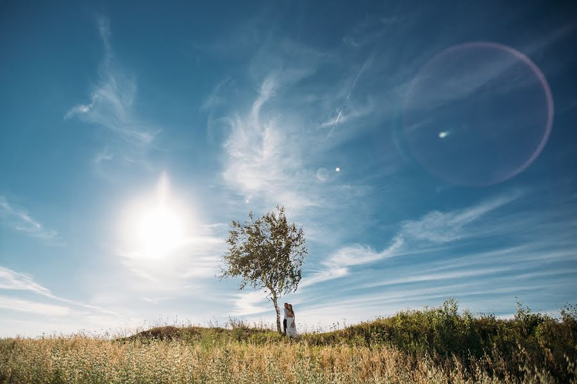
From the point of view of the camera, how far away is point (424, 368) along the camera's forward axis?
7.57 m

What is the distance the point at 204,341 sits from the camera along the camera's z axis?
15609 mm

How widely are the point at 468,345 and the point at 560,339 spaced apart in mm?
2873

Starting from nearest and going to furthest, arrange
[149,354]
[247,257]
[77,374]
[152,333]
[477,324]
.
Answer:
[77,374]
[149,354]
[477,324]
[152,333]
[247,257]

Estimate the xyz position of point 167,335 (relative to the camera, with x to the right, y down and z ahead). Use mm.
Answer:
(-8564, 10146, 22359)

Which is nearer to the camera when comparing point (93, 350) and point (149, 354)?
point (149, 354)

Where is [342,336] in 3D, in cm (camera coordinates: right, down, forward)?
(301, 806, 1761)

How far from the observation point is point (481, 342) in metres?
12.0

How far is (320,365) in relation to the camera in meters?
8.80

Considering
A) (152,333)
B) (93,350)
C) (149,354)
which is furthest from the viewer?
(152,333)

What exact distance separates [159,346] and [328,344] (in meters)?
8.49

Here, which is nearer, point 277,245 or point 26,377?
point 26,377

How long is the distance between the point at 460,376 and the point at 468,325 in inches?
310

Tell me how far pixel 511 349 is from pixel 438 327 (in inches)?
145

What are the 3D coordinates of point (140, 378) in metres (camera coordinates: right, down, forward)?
(-3.02, 3.83, 6.49)

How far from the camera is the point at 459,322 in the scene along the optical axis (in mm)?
14773

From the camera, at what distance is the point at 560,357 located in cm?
856

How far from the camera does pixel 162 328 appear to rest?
80.0 feet

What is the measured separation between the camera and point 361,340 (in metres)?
15.5

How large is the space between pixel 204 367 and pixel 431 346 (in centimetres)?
961

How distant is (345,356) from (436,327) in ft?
22.8

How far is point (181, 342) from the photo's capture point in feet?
50.7
